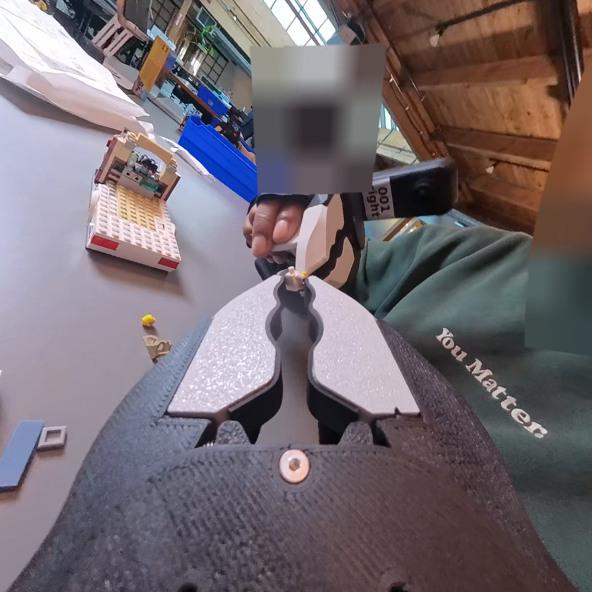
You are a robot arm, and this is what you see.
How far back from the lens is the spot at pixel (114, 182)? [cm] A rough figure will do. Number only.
26

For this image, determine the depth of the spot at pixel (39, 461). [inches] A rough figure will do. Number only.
4

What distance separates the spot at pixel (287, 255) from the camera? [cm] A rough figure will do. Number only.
24

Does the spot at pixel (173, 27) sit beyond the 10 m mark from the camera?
no

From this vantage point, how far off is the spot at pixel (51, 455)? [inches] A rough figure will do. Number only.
4

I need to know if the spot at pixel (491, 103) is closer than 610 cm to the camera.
yes

